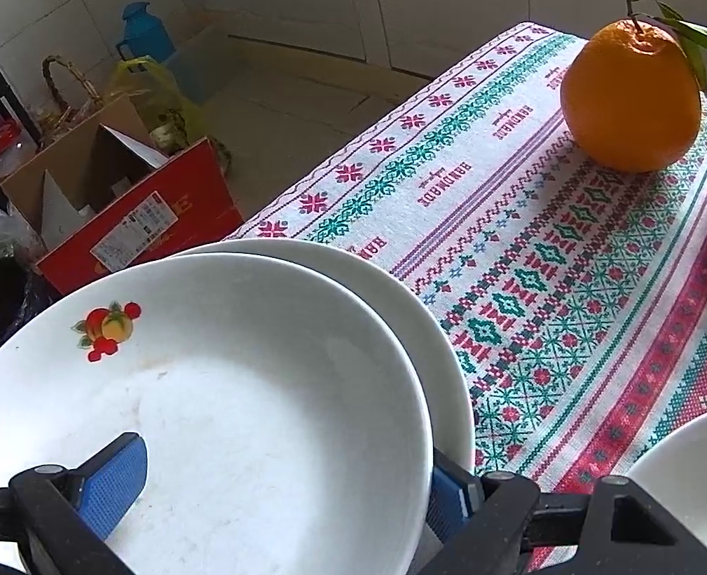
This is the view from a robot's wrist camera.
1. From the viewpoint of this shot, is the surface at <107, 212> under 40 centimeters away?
No
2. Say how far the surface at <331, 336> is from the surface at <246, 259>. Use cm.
3.9
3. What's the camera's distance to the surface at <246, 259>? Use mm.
168
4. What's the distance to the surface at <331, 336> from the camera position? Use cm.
15.4
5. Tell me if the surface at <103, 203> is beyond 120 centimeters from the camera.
No
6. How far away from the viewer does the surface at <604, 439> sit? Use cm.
17.5
